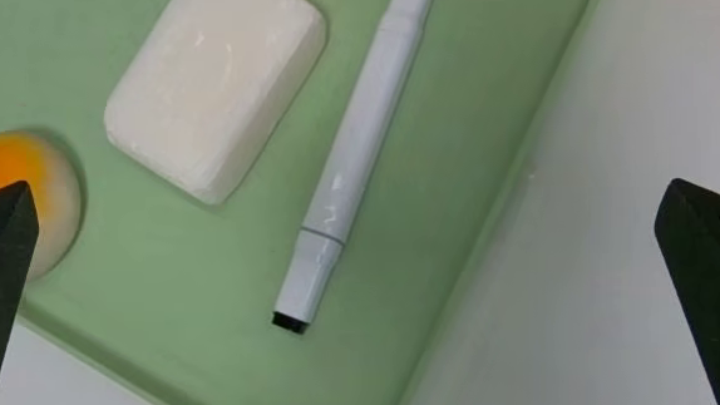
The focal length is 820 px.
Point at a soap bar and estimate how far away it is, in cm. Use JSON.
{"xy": [225, 59], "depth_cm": 31.1}
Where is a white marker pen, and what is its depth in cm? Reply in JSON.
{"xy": [353, 153], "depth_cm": 29.9}
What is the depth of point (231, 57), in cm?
31.1
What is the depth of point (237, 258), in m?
0.322
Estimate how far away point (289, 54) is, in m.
0.306
